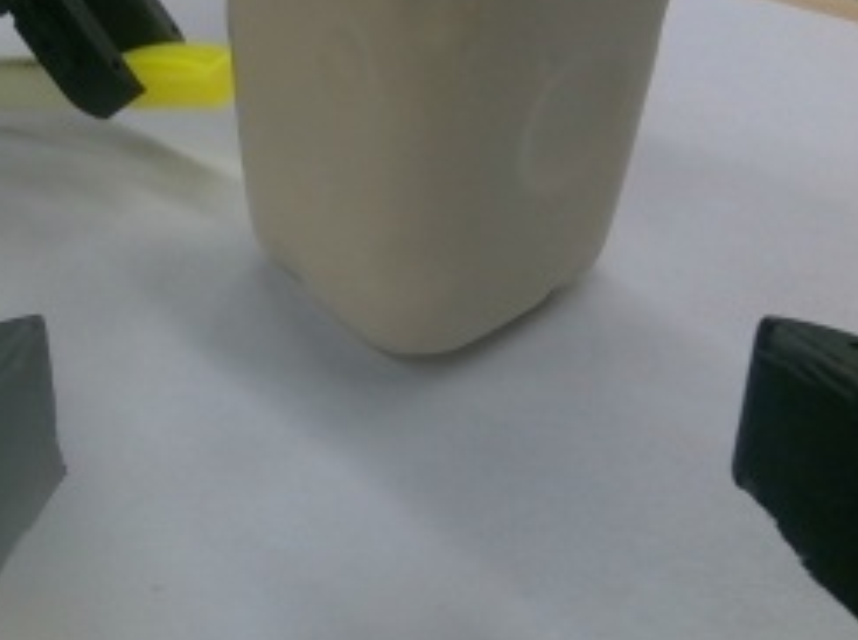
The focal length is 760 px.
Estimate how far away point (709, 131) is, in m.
0.28
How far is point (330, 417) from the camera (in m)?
0.18
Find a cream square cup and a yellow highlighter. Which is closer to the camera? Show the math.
Cream square cup: pixel (446, 1), depth ≈ 12.7 cm
Yellow highlighter: pixel (183, 71), depth ≈ 23.4 cm
Compare the depths: 12.7 < 23.4
Closer: cream square cup
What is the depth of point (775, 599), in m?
0.14
